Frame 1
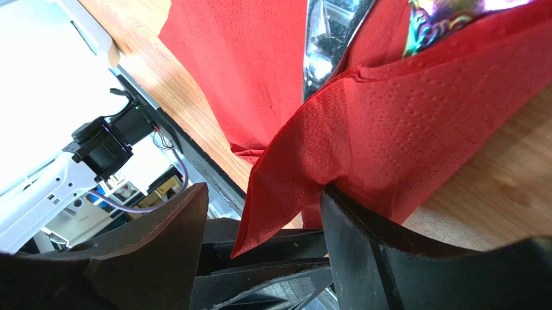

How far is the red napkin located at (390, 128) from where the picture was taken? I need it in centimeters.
7.9 centimeters from the camera.
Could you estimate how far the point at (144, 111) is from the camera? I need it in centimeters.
Close to 52.2 centimeters.
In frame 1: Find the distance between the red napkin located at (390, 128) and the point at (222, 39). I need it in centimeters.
I get 8.6 centimeters.
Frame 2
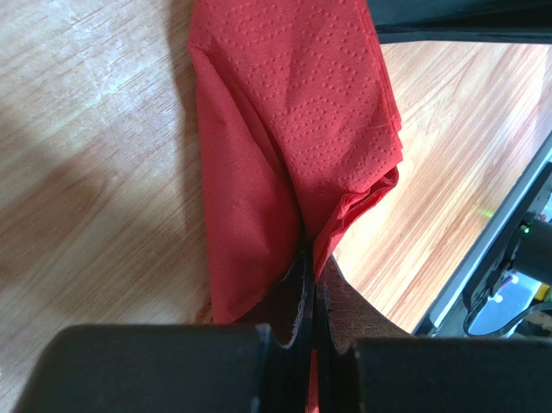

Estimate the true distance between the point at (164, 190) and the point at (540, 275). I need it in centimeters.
About 39.9 centimeters apart.
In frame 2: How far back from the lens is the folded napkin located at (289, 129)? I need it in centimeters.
Looks like 9.4 centimeters.
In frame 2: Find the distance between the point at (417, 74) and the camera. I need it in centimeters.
Depth: 16.0 centimeters.
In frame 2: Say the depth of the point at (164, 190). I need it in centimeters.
It's 10.3 centimeters away.
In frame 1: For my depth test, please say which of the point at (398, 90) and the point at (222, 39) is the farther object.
I think the point at (222, 39).
